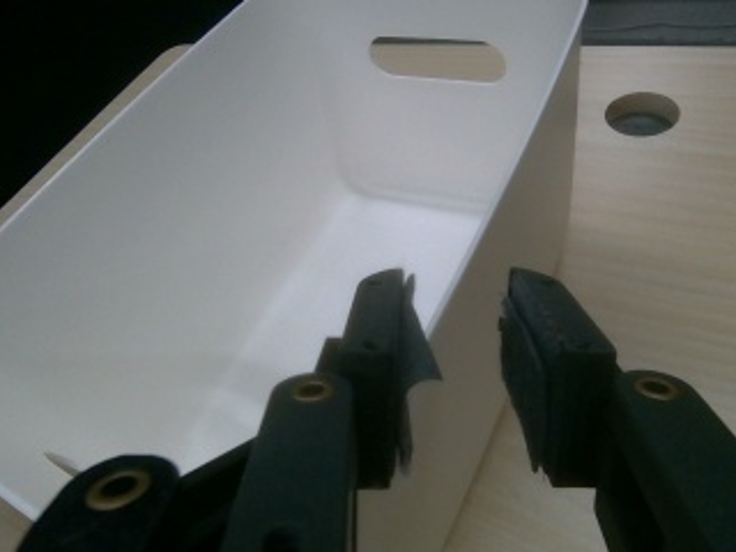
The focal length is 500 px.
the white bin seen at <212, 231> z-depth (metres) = 0.26
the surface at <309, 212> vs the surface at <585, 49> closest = surface at <309, 212>
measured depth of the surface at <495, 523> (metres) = 0.22
